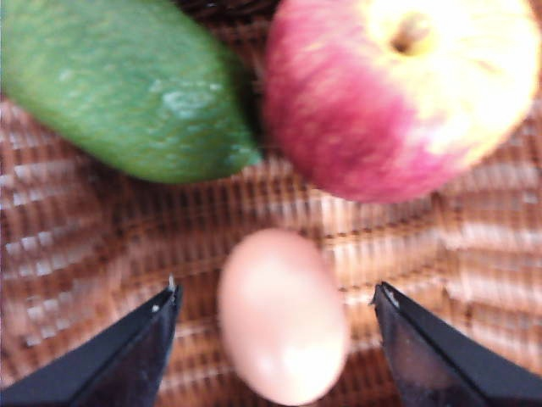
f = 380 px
- Is the spot at pixel (x=348, y=376) more distant from the camera than 8 centimeters?
- yep
- At what distance from the camera does the spot at pixel (x=212, y=236) appear? Answer in a sentence.
- By my estimate, the spot at pixel (x=212, y=236) is 15.4 centimeters from the camera.
- Checking: how far is the spot at pixel (x=45, y=385) from my camera right now? Answer in a sentence.
- The photo places the spot at pixel (x=45, y=385) at a depth of 7.3 centimeters.
- Checking: how far is the spot at pixel (x=121, y=374) from my camera right now? Answer in a sentence.
- Relative to the camera, the spot at pixel (x=121, y=374) sits at a depth of 8.5 centimeters.
- Seen from the camera, which is farther off, the spot at pixel (x=256, y=86) or the spot at pixel (x=72, y=119)? Answer in a sentence.
- Seen from the camera, of the spot at pixel (x=256, y=86) and the spot at pixel (x=72, y=119) the further one is the spot at pixel (x=256, y=86).
- Along the viewing direction, how far away is the spot at pixel (x=26, y=309)? Answer in a sentence.
- Seen from the camera, the spot at pixel (x=26, y=309) lies at a depth of 11.7 centimeters.
